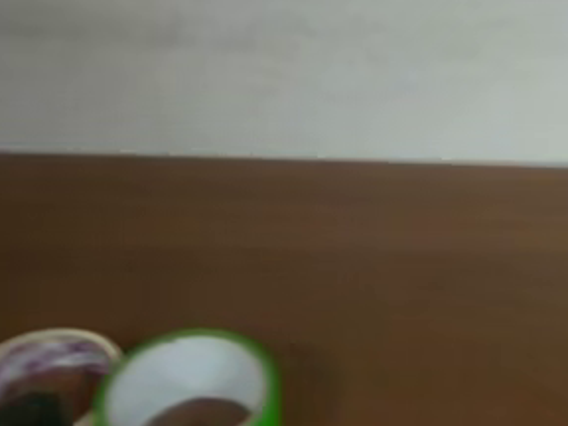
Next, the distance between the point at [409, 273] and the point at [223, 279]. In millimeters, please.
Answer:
approximately 141 millimeters
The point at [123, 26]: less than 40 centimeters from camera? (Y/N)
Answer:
N
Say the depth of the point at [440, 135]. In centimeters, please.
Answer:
approximately 62.3 centimeters
